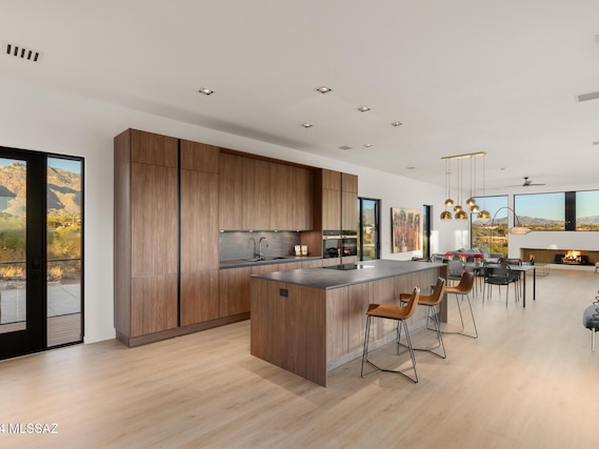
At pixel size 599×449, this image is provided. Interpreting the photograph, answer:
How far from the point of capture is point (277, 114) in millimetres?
4750

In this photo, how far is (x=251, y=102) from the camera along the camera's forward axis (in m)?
4.33

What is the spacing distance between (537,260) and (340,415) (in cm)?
1337

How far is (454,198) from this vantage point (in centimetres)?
1320

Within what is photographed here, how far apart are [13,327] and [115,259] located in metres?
1.26

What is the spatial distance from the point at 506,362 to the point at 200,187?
14.6 ft

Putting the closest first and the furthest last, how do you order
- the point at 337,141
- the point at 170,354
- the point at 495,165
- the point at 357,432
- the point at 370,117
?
the point at 357,432 < the point at 170,354 < the point at 370,117 < the point at 337,141 < the point at 495,165

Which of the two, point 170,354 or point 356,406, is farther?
point 170,354

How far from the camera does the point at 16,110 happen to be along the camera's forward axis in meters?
3.79

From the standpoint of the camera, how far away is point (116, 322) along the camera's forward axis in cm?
444

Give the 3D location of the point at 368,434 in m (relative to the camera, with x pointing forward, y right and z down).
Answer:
(2.38, 0.50, 1.53)

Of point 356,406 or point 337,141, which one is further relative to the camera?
point 337,141

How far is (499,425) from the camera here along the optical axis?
2.48 meters

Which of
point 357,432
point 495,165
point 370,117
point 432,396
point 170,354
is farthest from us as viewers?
point 495,165

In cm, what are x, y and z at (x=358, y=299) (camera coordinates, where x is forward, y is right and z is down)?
(373, 67, 85)

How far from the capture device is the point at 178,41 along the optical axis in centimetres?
291

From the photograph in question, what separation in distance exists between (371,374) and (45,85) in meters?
4.89

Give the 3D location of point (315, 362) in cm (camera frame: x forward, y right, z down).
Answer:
(320, 16, 134)

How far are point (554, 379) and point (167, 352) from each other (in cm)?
419

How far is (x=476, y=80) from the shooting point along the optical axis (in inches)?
141

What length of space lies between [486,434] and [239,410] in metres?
1.88

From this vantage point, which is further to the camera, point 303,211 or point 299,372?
point 303,211

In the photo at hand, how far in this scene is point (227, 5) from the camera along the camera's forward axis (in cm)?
242
